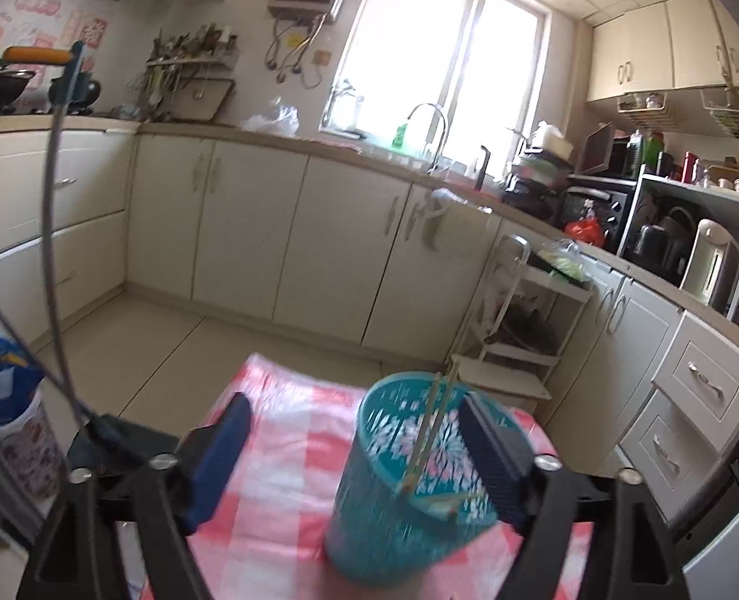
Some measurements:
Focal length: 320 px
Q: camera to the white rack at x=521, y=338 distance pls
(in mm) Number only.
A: 1092
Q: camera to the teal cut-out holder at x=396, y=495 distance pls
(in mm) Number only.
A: 140
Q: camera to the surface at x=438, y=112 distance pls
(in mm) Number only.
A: 1498
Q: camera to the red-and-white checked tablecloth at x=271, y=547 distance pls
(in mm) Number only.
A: 201
